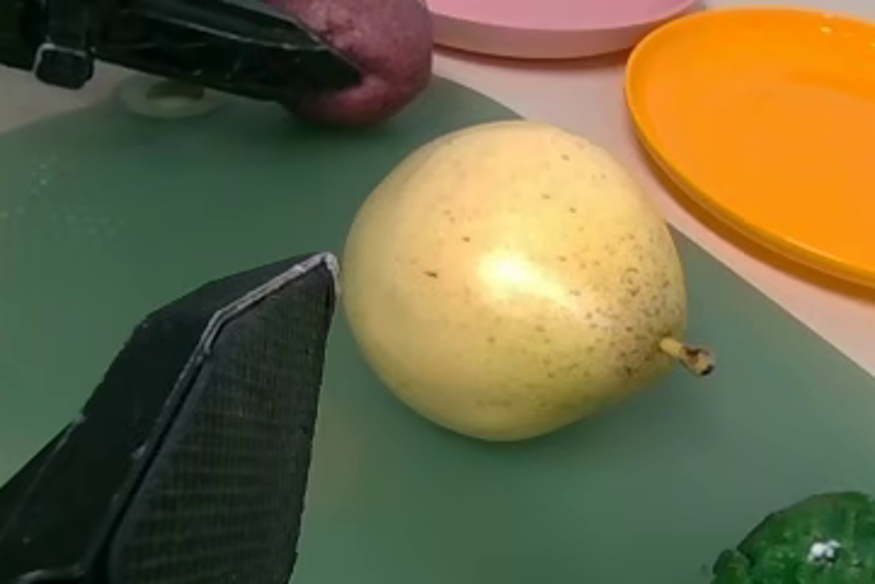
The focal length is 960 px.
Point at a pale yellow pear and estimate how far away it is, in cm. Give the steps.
Pixel: (517, 284)
Endpoints: (356, 336), (663, 221)
Span in pixels = √((663 − 356)² + (336 − 221)²) = 328 px
Physical span ≈ 7.1 cm
Depth = focal length × physical span / span in pixels = 960 × 7.1 / 328 = 20.8 cm
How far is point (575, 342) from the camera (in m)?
0.190
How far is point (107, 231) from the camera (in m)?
0.265
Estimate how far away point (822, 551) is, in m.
0.168
